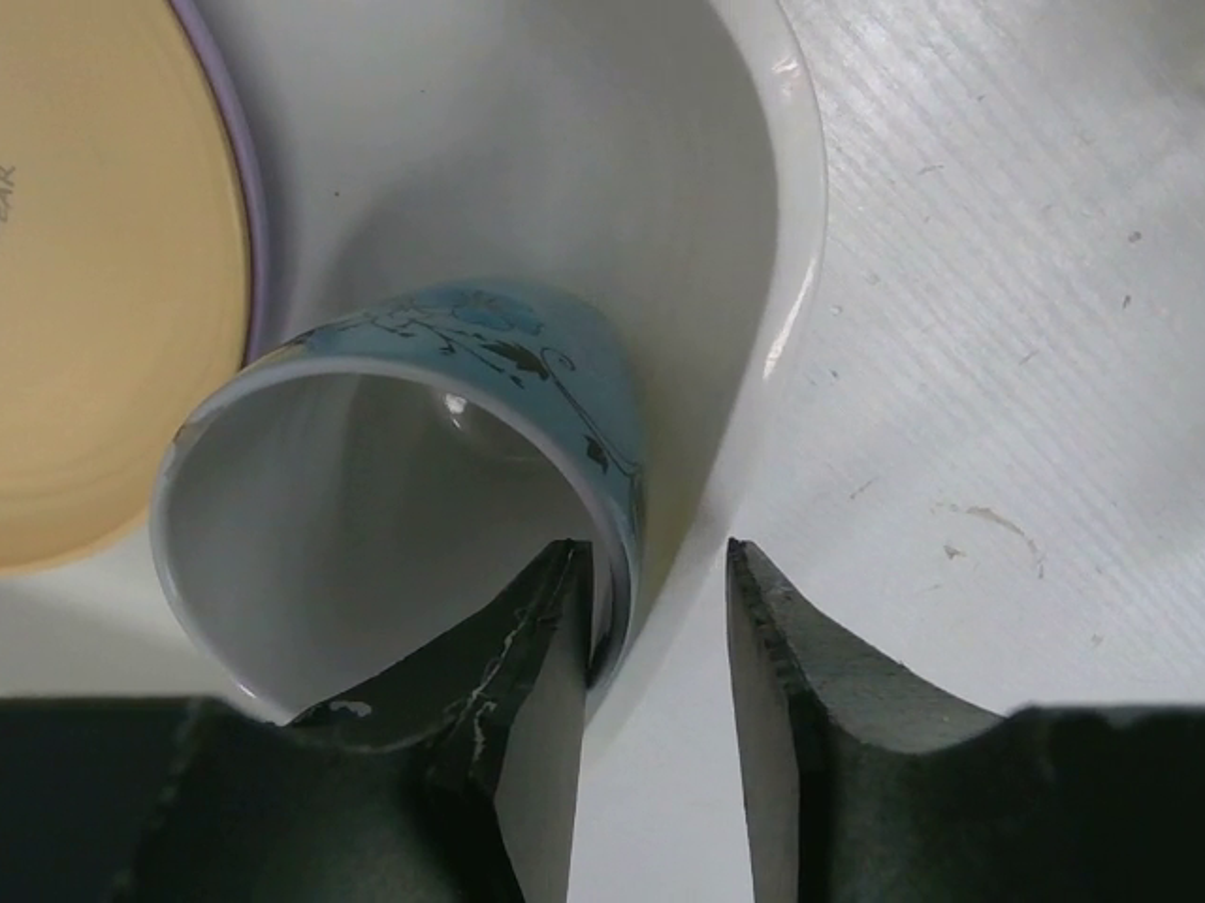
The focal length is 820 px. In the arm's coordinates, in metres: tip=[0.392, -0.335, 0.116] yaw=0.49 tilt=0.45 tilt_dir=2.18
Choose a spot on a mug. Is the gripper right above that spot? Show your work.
Mug: at (420, 443)
Going straight down, the gripper lands at: (666, 519)
Offset right in the image ≈ -0.069 m
Offset up in the image ≈ -0.008 m, after correcting for the viewing angle (in raw pixels, the point is above the landing spot)
Image right, in the arm's axes = (cos(yaw), sin(yaw)) = (cos(0.49), sin(0.49)) = (0.882, 0.471)
Image up, in the arm's axes = (-sin(yaw), cos(yaw)) = (-0.471, 0.882)
Move = offset right × image right + offset up × image up = -0.069 × (0.882, 0.471) + (-0.008) × (-0.471, 0.882) = (-0.057, -0.040) m
Target = tip + move = (0.392, -0.335) + (-0.057, -0.040) = (0.335, -0.375) m
Length of the move = √((-0.057)² + (-0.040)²) = 0.070 m
Lined up (within 0.02 m)? 0.070 ≥ 0.02, so no
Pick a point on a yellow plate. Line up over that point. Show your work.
Yellow plate: at (55, 217)
Going straight down, the gripper lands at: (666, 519)
Offset right in the image ≈ -0.158 m
Offset up in the image ≈ 0.049 m
Image right, in the arm's axes = (cos(yaw), sin(yaw)) = (cos(0.49), sin(0.49)) = (0.882, 0.471)
Image up, in the arm's axes = (-sin(yaw), cos(yaw)) = (-0.471, 0.882)
Move = offset right × image right + offset up × image up = -0.158 × (0.882, 0.471) + 0.049 × (-0.471, 0.882) = (-0.162, -0.031) m
Target = tip + move = (0.392, -0.335) + (-0.162, -0.031) = (0.230, -0.366) m
Length of the move = √((-0.162)² + (-0.031)²) = 0.165 m
Already lined up (within 0.02 m)? 0.165 ≥ 0.02, so no
